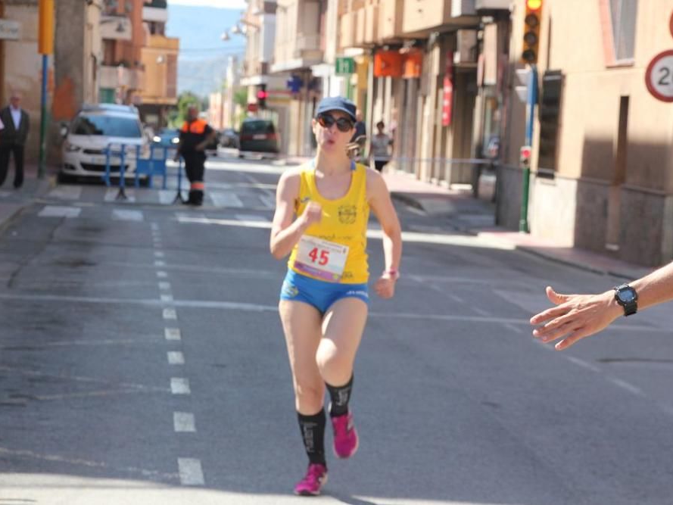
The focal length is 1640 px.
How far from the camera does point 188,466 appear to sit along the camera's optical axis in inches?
313

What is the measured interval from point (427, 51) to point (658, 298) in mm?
47266

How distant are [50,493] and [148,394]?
2.74 metres

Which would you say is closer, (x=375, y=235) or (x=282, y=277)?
(x=282, y=277)

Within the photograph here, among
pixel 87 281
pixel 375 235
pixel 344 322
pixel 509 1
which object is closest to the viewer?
pixel 344 322

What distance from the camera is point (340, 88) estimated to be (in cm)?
7012

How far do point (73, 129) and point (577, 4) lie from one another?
42.9 ft

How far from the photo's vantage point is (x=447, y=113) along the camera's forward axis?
46275 mm

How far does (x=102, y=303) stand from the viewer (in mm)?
14504

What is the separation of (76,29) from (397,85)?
1259 centimetres

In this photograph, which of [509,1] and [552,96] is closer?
[552,96]

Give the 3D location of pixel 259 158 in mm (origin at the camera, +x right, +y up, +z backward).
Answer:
(-3413, 4149, -72382)

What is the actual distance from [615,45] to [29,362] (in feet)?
53.2

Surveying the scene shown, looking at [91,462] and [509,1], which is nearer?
[91,462]

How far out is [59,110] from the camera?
1863 inches

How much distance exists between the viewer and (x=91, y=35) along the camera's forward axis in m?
58.7

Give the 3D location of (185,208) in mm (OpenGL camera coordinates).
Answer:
(-2722, 789, -29443)

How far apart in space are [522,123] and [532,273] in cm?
1032

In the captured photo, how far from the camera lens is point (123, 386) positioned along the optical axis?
10.2 m

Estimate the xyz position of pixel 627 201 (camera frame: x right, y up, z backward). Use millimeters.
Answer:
(4224, 737, -23788)

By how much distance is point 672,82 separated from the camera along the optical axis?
21382mm

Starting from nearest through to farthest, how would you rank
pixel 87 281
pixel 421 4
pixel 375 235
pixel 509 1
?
pixel 87 281 < pixel 375 235 < pixel 509 1 < pixel 421 4

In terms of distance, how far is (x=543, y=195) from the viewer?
28727mm
